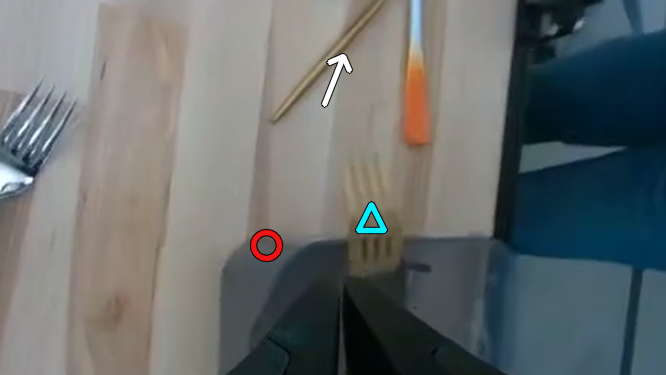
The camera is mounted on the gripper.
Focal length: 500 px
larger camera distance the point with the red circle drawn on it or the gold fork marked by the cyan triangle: The point with the red circle drawn on it
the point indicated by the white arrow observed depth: 0.300 meters
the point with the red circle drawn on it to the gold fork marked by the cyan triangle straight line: 0.061 meters
